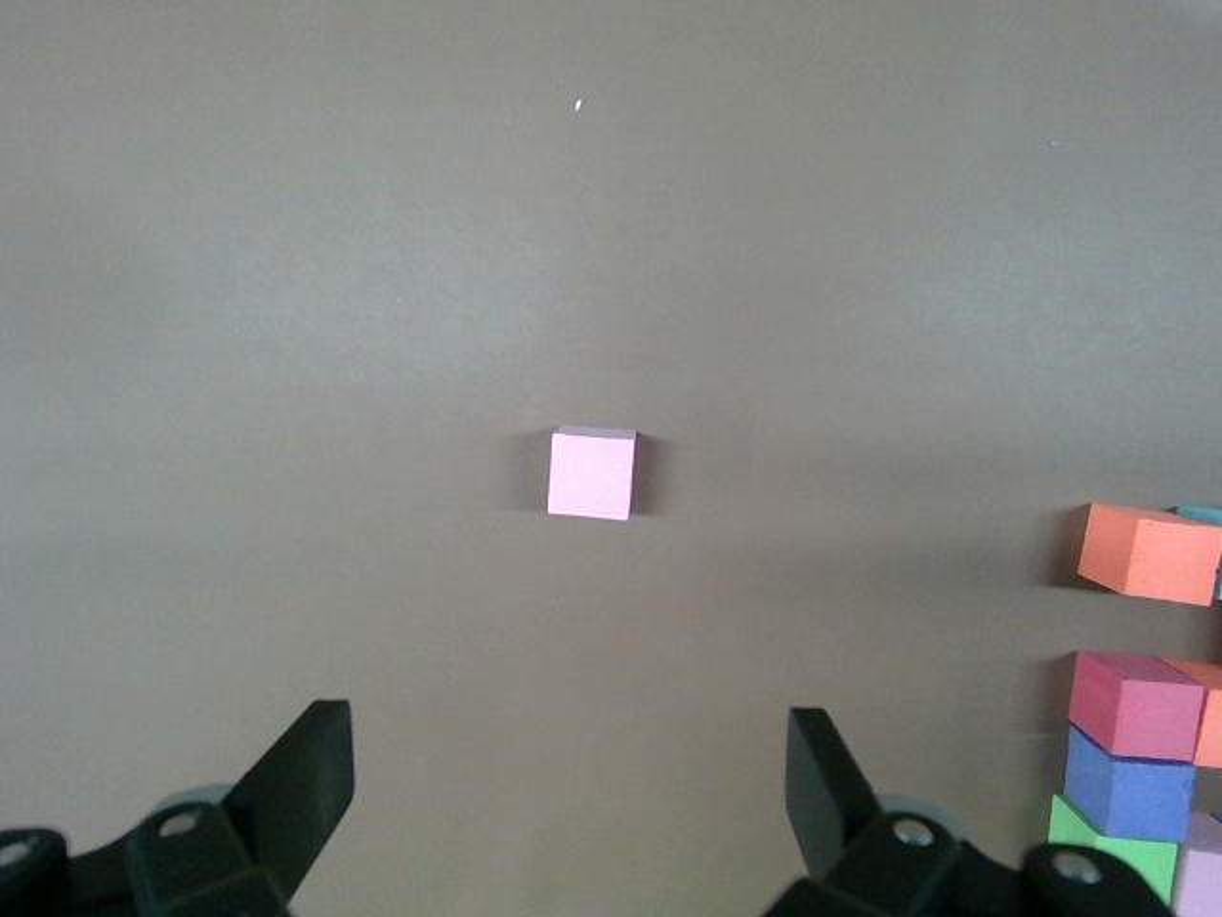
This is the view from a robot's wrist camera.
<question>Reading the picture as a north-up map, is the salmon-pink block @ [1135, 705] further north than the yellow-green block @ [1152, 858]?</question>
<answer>yes</answer>
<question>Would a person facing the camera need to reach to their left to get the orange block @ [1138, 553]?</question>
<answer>yes</answer>
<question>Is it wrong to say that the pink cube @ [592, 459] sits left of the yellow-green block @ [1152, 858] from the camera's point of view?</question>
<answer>no</answer>
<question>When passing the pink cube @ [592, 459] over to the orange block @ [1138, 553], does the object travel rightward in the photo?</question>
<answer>yes</answer>
